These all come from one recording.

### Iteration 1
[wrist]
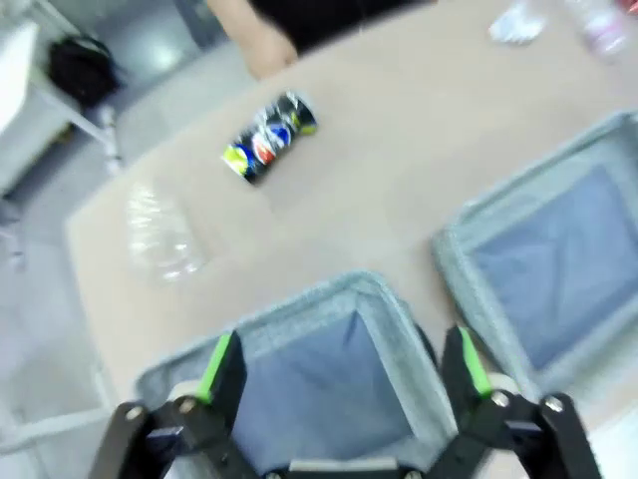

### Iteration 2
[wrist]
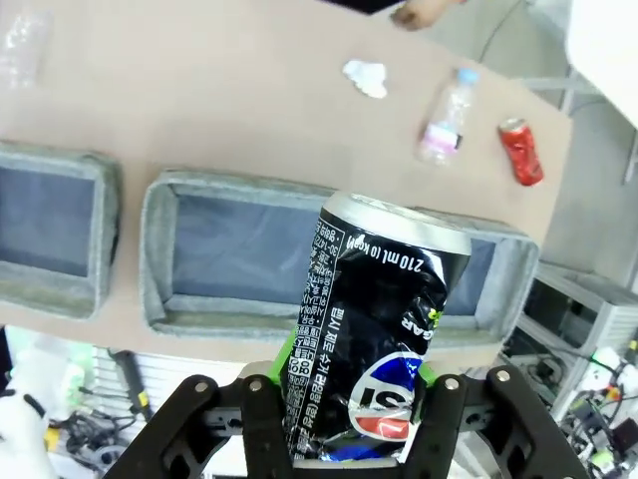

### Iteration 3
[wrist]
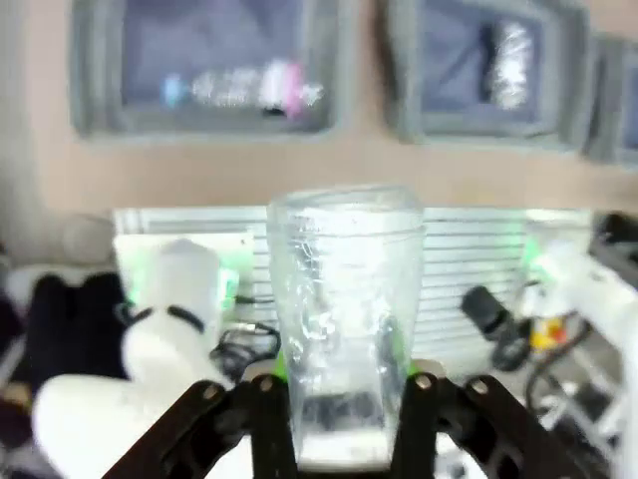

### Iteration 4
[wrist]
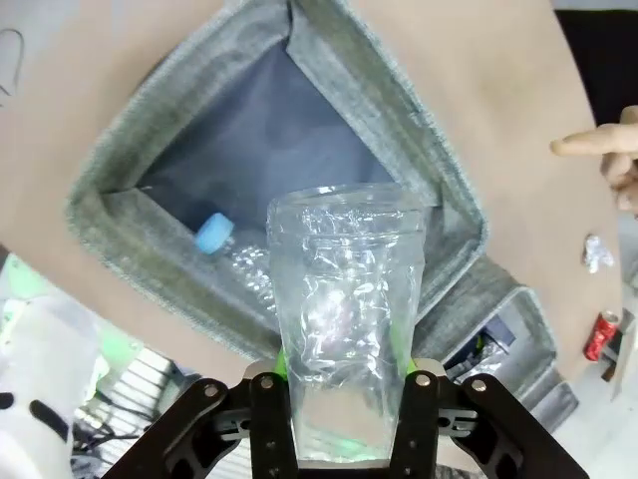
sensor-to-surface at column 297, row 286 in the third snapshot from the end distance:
23 inches.
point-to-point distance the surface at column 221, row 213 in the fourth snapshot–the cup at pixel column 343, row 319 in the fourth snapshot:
9 inches.
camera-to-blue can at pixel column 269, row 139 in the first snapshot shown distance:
15 inches.
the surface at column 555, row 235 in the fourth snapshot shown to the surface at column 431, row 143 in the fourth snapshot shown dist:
13 inches.
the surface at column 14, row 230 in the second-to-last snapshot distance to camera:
45 inches.
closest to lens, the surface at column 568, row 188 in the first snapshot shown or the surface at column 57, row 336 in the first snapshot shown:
The surface at column 568, row 188 in the first snapshot shown.
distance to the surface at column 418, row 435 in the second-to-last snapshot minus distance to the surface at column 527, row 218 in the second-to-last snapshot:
-25 inches.
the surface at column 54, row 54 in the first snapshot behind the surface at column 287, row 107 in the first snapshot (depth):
37 inches.
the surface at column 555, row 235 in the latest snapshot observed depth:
18 inches.
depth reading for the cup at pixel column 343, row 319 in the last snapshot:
4 inches.
